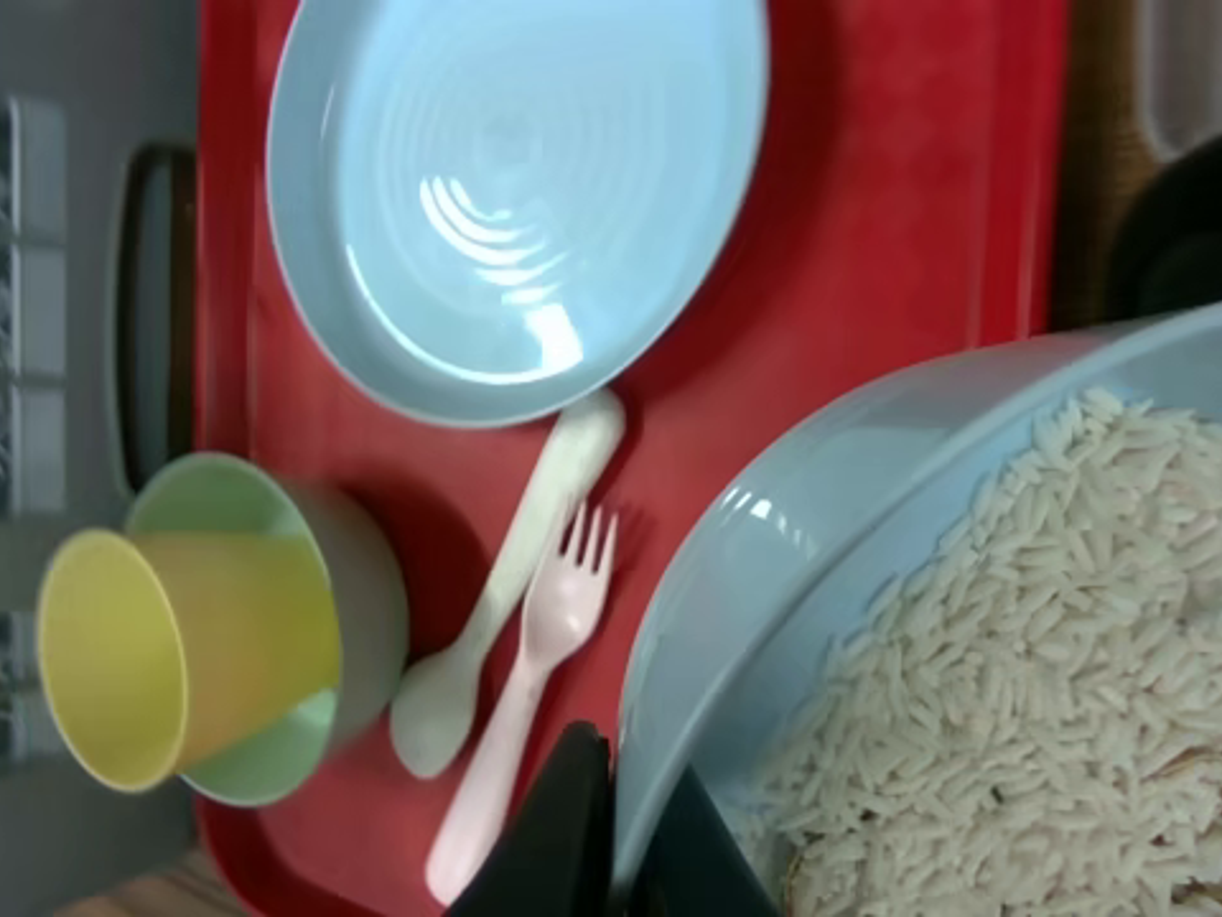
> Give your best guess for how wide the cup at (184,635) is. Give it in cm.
9.1 cm
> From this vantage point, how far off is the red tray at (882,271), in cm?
21.7 cm
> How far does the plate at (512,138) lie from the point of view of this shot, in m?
0.267 m
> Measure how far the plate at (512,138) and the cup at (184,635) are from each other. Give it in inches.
7.0 in
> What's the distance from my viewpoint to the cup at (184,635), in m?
0.223 m
